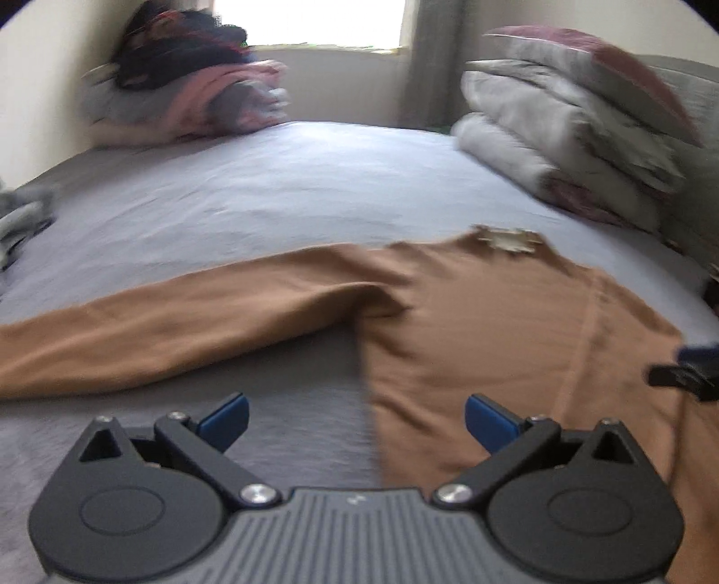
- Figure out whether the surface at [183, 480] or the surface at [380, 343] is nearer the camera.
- The surface at [183, 480].
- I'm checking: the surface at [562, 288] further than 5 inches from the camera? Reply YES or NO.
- YES.
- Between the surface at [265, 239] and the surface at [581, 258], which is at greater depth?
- The surface at [581, 258].
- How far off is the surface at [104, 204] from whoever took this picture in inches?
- 16.3 inches.
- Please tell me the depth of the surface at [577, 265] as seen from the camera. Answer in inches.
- 13.9 inches.
